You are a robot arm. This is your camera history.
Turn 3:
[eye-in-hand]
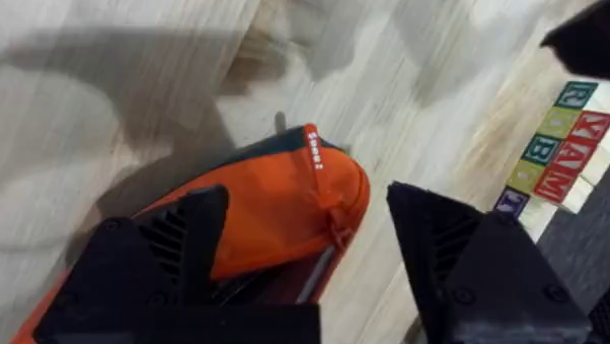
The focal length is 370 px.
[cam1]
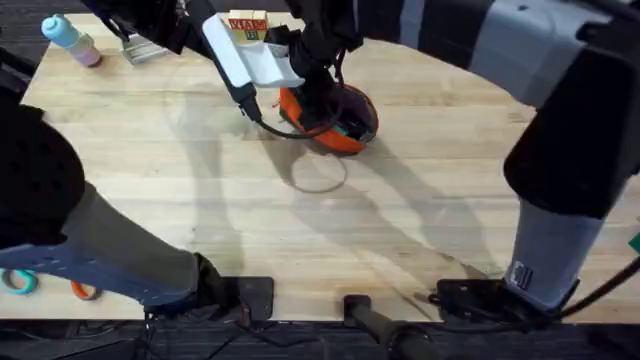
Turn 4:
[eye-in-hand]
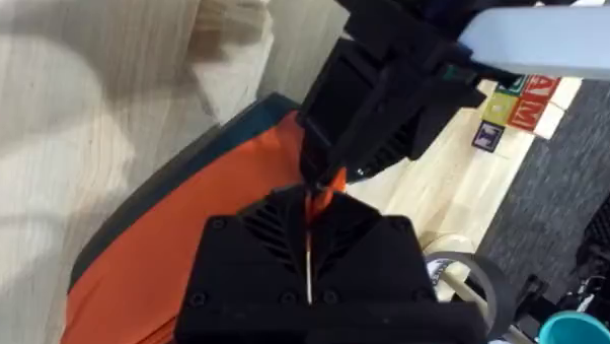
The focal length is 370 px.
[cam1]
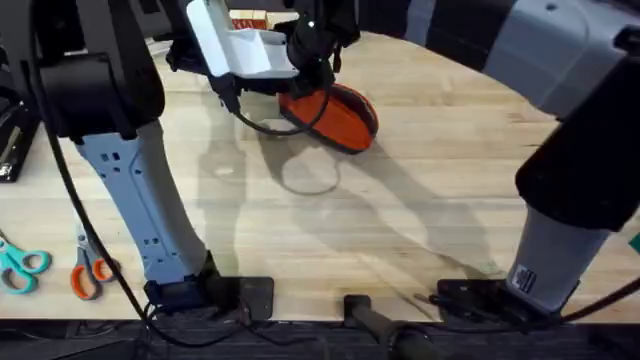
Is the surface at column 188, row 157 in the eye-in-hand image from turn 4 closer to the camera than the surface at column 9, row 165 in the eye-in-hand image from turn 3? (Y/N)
N
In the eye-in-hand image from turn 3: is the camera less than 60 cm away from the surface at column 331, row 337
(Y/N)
Y
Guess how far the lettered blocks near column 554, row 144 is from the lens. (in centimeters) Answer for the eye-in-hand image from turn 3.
35.5 cm
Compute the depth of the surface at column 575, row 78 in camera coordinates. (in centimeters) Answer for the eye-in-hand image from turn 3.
37.1 cm
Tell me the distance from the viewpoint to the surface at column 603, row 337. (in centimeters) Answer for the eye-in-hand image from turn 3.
218.1 cm
